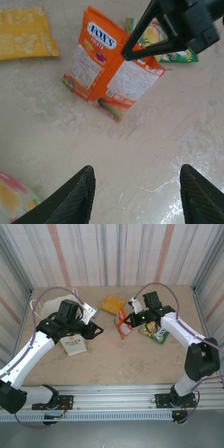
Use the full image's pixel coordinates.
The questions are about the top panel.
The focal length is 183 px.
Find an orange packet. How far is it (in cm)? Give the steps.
Pixel: (111, 77)
Edge pixels: (77, 45), (142, 94)
Apparent size = sqrt((142 - 77)^2 + (94 - 45)^2) = 81 px
True size ≈ 12.0 cm
Depth = focal length * true size / apparent size = 183 * 12.0 / 81 = 27.1 cm
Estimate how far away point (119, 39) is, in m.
0.229
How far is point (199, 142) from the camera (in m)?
0.389
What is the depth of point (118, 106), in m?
0.320
